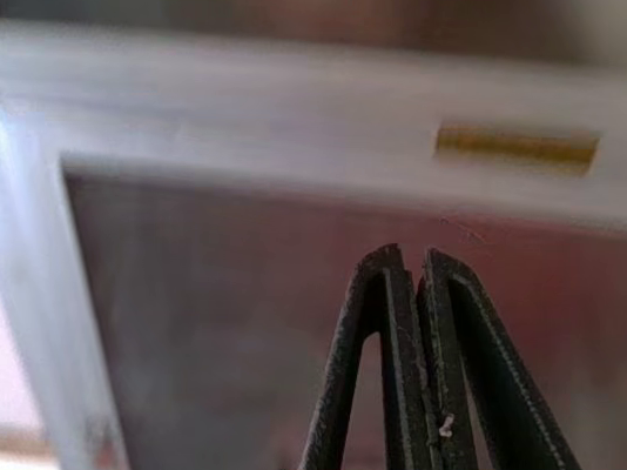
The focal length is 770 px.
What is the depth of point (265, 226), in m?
0.490
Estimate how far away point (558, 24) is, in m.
0.380
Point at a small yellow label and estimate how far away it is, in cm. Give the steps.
Location: (561, 153)
Edges: (435, 144), (594, 154)
Apparent size = √((594 - 435)² + (154 - 144)²) = 159 px
Physical size ≈ 8.8 cm
Distance = focal length · physical size / apparent size = 770 · 8.8 / 159 = 42.6 cm
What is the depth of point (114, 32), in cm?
40.8
